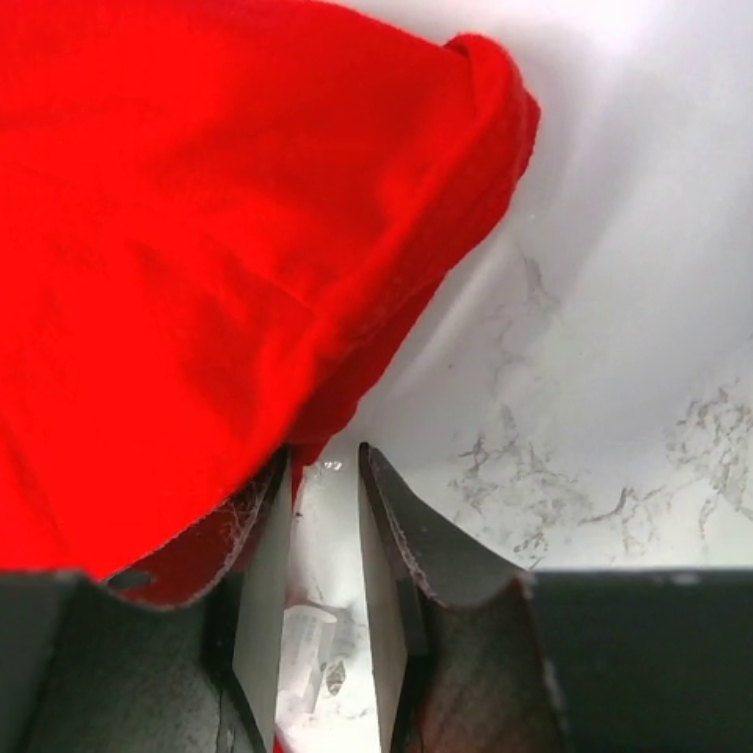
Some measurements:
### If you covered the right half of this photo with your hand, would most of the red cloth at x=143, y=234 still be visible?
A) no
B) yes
B)

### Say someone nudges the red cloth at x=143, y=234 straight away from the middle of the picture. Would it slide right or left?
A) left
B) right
A)

